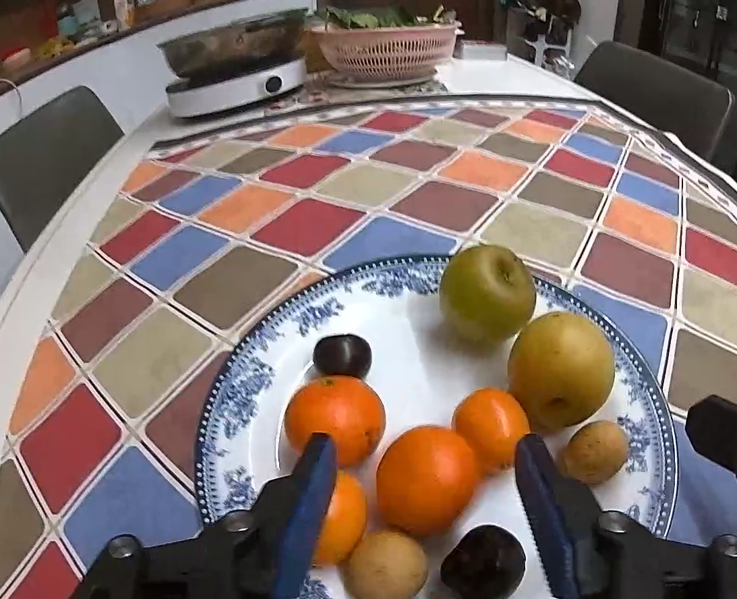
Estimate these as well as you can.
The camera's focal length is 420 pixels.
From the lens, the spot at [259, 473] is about 0.160 metres away.
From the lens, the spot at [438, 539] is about 0.137 metres away.
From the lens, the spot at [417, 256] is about 0.246 metres away.
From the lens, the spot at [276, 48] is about 0.555 metres away.
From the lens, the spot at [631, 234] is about 0.278 metres away.
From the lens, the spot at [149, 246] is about 0.319 metres away.
